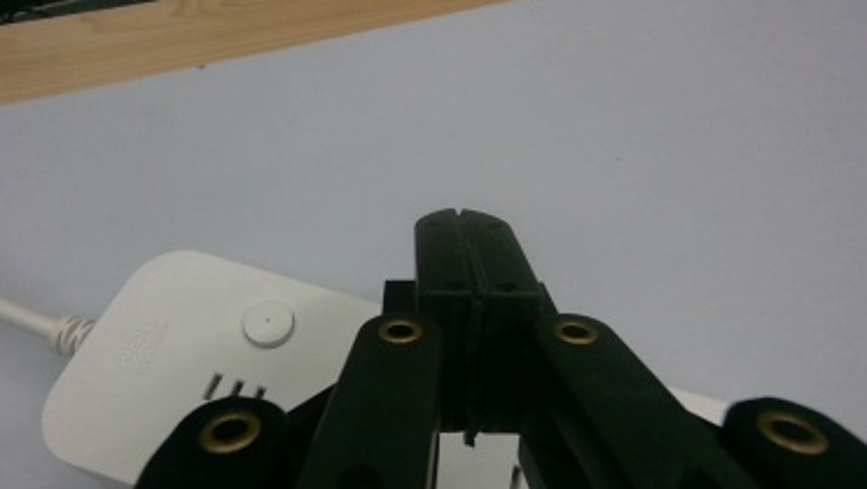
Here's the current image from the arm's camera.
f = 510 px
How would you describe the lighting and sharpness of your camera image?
Dim and slightly soft
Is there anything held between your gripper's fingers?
No, the fingers are closed together with nothing visible between them.
Would a 3cm slot accommodate the button at pixel (269,324) widthwise? Answer yes or no.
yes
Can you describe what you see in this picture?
My black gripper is closed above a white power strip with a cord, which lies on a pale grey surface with a strip of light wood along the far edge.
